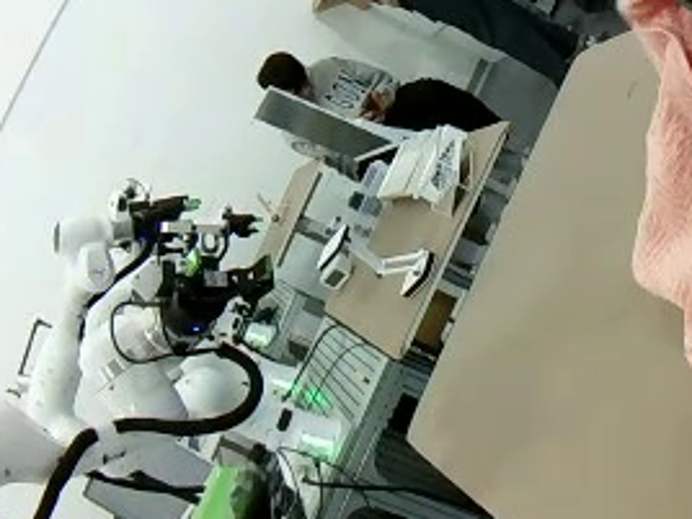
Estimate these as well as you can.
<question>What's the distance from my viewpoint to point (282, 432)?</question>
<answer>2.3 m</answer>
<question>Find the distance between point (63, 125) and the camera.</question>
<answer>3.5 m</answer>
<question>How much larger is the depth of point (365, 277) than that of point (675, 458)?</question>
<answer>1.8 m</answer>
<question>Estimate the distance from the camera to point (435, 311).</question>
<answer>2.0 m</answer>
<question>I want to know how far point (1, 107) is from the camera.</question>
<answer>3.5 m</answer>
<question>depth of point (182, 14)</question>
<answer>3.6 m</answer>
